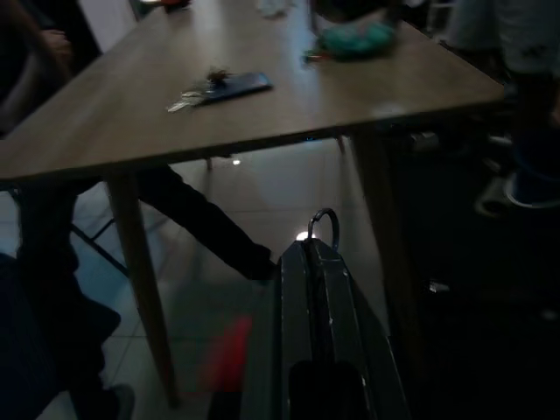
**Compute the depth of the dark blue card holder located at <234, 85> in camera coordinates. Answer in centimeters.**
Close to 46.2 centimeters.

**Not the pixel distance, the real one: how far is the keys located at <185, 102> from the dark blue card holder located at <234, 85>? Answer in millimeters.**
It comes to 67 millimeters.

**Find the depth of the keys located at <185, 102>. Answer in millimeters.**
Close to 455 millimeters.

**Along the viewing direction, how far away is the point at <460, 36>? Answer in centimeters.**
Estimated at 106.4 centimeters.

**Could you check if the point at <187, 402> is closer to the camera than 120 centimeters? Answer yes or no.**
yes

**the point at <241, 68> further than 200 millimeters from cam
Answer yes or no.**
yes

